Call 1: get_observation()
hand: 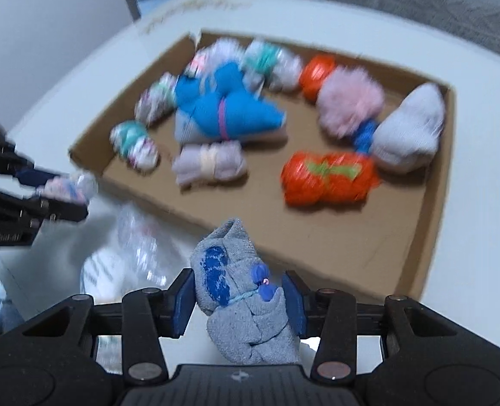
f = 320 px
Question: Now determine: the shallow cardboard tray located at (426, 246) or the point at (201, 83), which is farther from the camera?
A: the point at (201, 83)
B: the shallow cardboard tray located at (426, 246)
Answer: A

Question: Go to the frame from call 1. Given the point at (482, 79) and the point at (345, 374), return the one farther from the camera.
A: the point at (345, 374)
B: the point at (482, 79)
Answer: B

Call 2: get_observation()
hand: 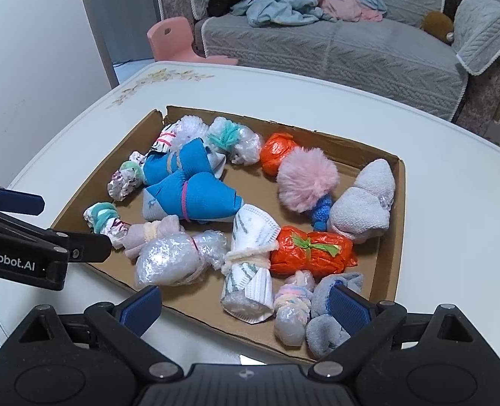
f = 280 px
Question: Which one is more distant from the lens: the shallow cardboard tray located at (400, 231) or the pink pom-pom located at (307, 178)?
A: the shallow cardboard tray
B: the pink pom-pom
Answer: B

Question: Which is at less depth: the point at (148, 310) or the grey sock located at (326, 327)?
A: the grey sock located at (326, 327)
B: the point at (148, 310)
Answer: B

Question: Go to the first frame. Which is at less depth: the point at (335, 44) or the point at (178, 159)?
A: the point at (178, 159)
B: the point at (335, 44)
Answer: A

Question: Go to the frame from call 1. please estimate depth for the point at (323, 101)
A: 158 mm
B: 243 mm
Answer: B

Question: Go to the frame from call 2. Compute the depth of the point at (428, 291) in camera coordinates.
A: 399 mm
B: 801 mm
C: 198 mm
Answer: C

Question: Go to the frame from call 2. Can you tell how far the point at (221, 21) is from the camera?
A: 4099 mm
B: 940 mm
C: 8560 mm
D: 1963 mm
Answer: B

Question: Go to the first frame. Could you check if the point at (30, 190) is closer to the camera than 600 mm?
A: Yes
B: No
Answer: A

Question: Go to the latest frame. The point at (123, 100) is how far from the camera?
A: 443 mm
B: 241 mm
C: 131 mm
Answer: A

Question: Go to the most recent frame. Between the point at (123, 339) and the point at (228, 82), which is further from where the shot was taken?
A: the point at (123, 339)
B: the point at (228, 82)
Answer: B

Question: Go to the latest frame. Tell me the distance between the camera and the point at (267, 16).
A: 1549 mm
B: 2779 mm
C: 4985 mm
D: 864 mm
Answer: D

